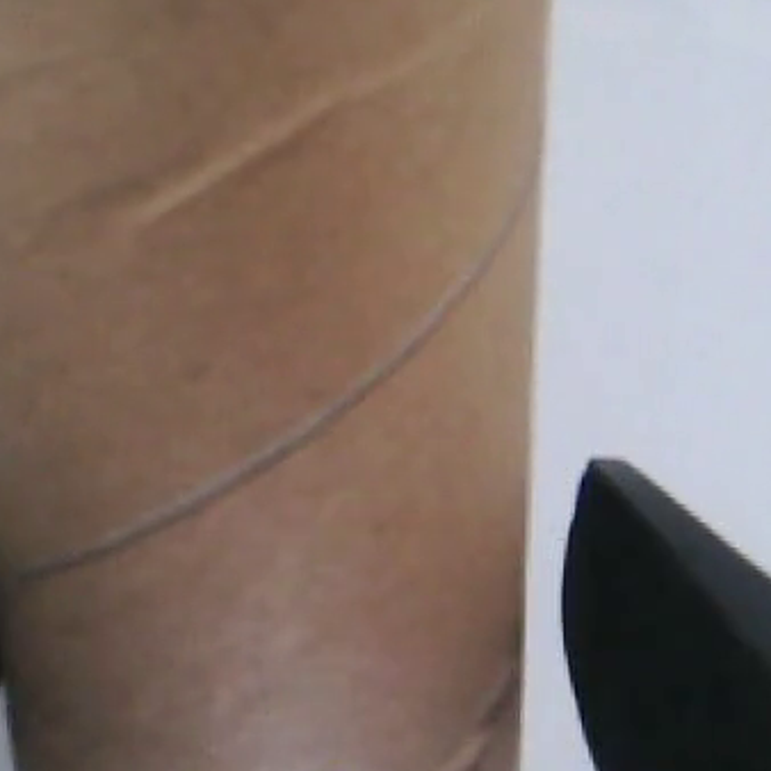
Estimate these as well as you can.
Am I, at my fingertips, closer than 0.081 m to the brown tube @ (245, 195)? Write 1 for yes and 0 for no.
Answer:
1
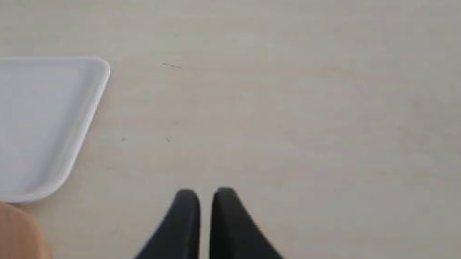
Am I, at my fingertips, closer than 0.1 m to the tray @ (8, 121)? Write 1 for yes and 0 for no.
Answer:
0
